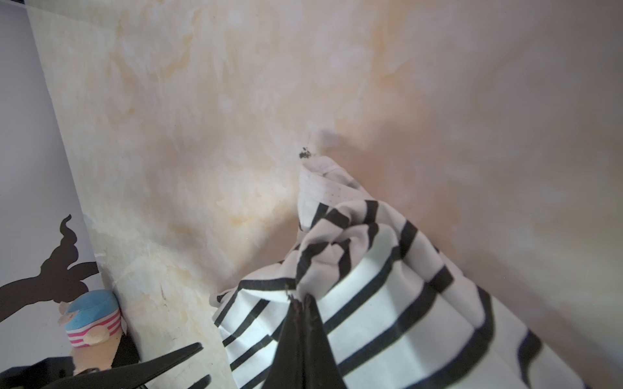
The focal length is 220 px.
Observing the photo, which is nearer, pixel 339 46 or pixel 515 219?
pixel 515 219

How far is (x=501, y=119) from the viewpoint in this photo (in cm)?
8.3

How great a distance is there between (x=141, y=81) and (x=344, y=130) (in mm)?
220

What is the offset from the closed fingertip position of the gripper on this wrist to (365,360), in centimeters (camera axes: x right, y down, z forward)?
(3.3, 3.4, 1.8)

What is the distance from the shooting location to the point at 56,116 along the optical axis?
1.324ft

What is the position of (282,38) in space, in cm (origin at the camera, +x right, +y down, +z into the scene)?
(-1.2, -7.9, 12.5)

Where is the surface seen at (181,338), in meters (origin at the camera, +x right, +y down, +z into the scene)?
(-0.162, 0.191, 0.290)

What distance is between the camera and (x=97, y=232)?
0.40 meters

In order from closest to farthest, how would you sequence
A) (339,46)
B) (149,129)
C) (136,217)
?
(339,46) < (149,129) < (136,217)

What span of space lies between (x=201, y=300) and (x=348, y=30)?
26.7 centimetres

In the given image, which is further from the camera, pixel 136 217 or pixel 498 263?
pixel 136 217

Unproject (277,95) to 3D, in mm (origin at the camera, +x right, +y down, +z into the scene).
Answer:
(-16, -52, 134)

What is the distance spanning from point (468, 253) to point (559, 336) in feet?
0.13

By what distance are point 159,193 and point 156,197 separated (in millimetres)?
12

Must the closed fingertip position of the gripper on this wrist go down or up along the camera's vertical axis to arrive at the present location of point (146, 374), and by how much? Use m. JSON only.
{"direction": "down", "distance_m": 0.071}

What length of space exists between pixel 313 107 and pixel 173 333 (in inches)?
13.63

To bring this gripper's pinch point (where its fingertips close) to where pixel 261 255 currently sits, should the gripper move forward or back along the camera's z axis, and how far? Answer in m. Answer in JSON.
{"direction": "forward", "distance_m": 0.078}

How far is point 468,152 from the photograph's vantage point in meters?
0.09

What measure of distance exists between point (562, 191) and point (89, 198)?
0.57 meters

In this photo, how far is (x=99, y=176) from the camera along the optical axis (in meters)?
0.34

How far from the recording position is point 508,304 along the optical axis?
0.09 metres

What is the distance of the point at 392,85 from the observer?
0.329 ft

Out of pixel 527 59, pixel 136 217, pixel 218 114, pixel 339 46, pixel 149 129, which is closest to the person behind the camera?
pixel 527 59

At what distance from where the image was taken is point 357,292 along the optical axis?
0.11 meters

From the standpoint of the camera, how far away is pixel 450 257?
0.332 ft

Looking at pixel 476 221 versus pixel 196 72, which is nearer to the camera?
pixel 476 221

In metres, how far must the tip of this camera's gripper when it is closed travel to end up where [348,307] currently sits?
0.03
